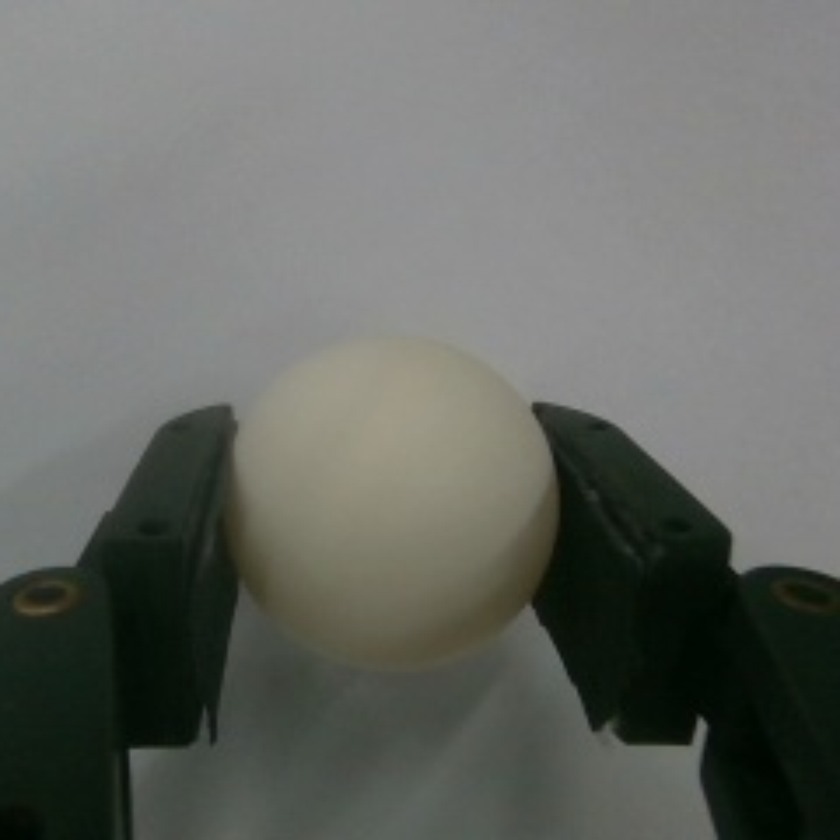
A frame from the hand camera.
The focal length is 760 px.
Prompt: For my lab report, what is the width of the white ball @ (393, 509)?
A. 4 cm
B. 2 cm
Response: A. 4 cm

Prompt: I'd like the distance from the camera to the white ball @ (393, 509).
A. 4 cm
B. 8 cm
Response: B. 8 cm

